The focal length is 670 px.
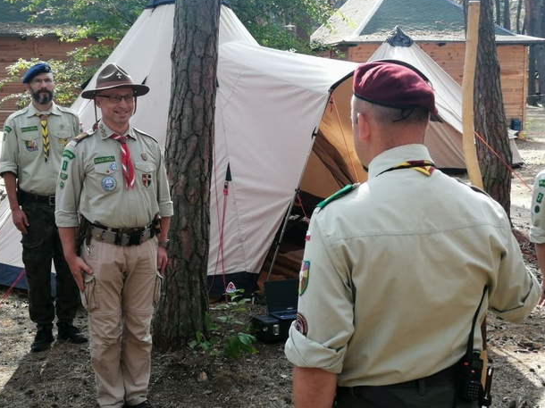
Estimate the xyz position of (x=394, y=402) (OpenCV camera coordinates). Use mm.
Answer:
(296, 481, 1633)

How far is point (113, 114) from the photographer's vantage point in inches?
138

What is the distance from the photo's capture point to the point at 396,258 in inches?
62.8

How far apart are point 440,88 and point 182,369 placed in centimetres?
864

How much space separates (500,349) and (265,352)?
65.1 inches

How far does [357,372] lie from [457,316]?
0.29 metres

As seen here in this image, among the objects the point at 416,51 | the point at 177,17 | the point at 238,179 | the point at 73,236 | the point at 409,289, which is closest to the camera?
the point at 409,289

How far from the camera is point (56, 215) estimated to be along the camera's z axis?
3.43 metres

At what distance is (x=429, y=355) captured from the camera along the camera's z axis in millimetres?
1651

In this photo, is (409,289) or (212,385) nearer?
(409,289)

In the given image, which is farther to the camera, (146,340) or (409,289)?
(146,340)

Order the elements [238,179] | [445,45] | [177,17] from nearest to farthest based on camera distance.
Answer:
[177,17], [238,179], [445,45]

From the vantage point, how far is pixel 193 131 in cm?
427

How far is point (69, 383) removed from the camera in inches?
161

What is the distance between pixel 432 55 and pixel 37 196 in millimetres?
16600

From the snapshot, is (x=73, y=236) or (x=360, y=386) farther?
(x=73, y=236)

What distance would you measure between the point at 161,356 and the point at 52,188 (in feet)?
4.65

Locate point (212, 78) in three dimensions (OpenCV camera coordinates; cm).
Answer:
(-39, -82, 435)

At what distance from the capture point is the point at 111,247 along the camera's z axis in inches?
134

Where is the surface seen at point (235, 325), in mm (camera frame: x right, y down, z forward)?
(-274, 899, 4981)

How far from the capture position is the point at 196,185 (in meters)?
4.27

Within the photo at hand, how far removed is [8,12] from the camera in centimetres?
1893

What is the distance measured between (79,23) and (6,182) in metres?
10.3
